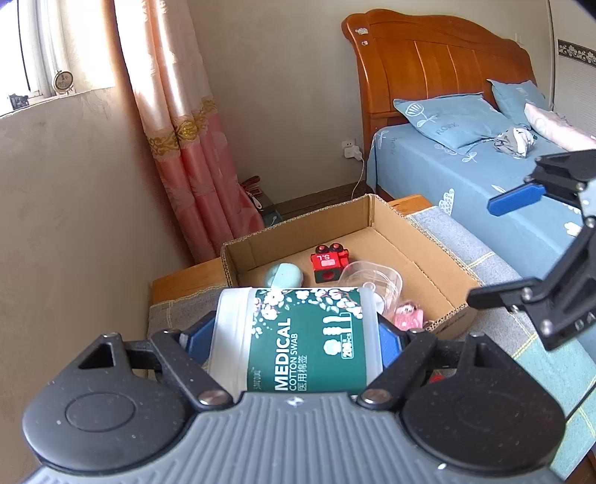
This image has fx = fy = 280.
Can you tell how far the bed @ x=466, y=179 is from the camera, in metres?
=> 0.779 m
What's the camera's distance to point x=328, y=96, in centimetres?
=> 125.4 cm
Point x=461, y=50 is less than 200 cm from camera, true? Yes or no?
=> yes
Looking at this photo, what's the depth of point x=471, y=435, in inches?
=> 1.5 in
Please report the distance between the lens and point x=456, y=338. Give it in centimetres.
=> 28.6 cm
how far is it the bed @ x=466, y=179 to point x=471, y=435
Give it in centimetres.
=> 95.3 cm
